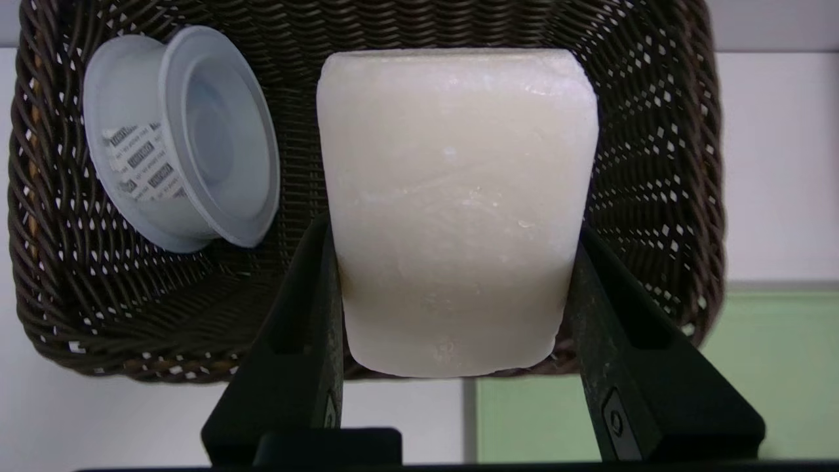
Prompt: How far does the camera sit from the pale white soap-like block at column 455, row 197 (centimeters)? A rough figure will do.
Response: Approx. 10 centimeters

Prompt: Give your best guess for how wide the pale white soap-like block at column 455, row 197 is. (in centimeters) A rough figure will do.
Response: Approx. 6 centimeters

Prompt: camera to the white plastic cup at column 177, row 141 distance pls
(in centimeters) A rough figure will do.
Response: Approx. 17 centimeters

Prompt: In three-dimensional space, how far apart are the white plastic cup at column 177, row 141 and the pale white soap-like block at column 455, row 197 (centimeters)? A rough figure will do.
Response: Approx. 13 centimeters

